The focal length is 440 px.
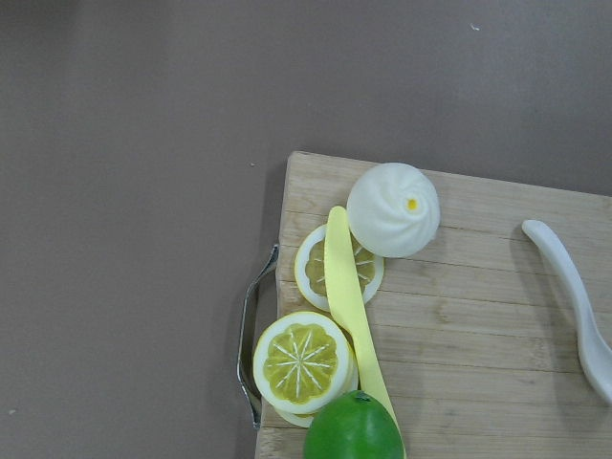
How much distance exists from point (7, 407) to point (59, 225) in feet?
0.36

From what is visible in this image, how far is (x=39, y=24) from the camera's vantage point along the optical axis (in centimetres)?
27.9

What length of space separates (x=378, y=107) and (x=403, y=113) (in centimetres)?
1.9

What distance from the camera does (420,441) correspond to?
28.6 centimetres

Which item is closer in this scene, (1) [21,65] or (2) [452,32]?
(1) [21,65]

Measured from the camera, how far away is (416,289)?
0.963 feet

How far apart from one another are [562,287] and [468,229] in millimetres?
82

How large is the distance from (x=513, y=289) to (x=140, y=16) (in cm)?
31.0

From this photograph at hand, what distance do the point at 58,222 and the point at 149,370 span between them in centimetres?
10.7

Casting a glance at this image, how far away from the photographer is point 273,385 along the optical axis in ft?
0.84

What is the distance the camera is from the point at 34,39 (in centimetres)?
27.8

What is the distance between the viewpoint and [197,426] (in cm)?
27.8

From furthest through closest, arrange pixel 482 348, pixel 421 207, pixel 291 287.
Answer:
pixel 482 348 → pixel 291 287 → pixel 421 207

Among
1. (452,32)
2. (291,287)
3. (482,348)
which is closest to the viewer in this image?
(291,287)

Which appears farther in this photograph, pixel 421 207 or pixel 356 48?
pixel 356 48

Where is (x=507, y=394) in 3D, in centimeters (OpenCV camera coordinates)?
(13.5, 11.0, 30.0)

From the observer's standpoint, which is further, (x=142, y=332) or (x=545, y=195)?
(x=545, y=195)

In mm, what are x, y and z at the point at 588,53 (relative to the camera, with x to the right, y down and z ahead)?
(225, -143, 352)

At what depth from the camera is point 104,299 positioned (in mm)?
274

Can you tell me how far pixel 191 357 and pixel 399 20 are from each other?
27.6 cm

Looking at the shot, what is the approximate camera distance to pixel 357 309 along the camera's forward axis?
0.28m

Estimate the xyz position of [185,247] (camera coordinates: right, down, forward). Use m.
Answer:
(-0.077, 0.010, 0.285)

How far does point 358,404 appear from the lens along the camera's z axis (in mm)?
242
